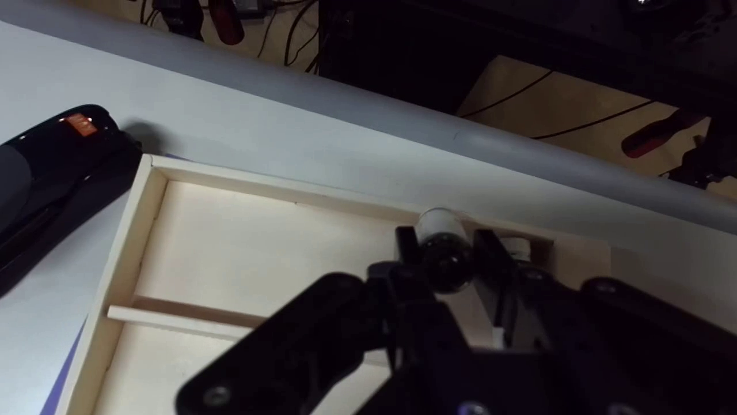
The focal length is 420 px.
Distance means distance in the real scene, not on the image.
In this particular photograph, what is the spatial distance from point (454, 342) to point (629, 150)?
1.686ft

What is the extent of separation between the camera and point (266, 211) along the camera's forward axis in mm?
270

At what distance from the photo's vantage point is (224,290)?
0.255 metres

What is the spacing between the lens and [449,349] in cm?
8.8

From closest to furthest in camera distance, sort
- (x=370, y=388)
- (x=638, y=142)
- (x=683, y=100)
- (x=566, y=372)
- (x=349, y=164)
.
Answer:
(x=566, y=372) < (x=370, y=388) < (x=349, y=164) < (x=683, y=100) < (x=638, y=142)

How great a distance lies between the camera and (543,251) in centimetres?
26.6

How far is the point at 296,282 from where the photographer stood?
0.857ft

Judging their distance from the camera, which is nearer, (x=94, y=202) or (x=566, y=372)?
(x=566, y=372)

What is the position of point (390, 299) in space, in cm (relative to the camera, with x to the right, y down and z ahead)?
(0.5, 2.4, 11.4)

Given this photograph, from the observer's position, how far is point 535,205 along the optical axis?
11.74 inches

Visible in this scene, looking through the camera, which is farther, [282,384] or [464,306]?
[464,306]

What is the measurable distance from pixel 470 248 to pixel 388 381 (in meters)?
0.090

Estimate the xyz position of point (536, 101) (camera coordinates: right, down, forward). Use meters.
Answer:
(0.480, -0.313, 1.226)

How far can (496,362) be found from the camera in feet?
0.304

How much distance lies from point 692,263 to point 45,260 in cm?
42.5

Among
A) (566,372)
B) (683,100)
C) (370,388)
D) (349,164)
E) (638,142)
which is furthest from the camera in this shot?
(638,142)

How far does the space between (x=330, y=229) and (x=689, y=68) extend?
284mm

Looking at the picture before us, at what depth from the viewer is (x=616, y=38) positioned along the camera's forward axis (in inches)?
12.01

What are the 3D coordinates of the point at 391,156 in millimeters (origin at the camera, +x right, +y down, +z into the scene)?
(14, -37, 295)

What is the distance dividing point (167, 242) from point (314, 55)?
1.013 meters

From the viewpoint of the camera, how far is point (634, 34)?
308 millimetres

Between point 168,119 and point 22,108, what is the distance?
9.1 cm

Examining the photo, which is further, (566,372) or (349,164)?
(349,164)
